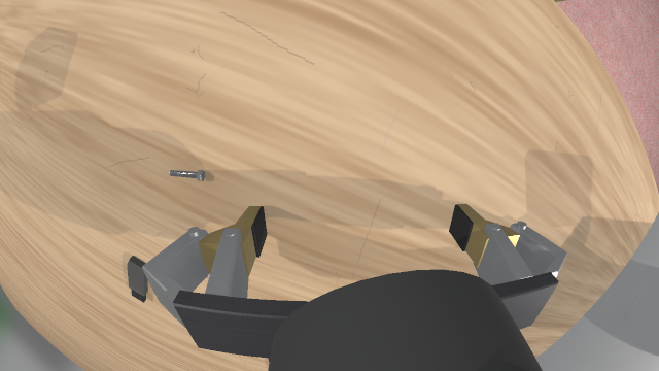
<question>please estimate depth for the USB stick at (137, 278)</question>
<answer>Around 13.6cm.</answer>
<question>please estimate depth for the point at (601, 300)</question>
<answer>Around 20.7cm.</answer>
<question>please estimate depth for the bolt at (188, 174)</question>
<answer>Around 10.6cm.</answer>
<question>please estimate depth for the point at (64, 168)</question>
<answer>Around 11.0cm.</answer>
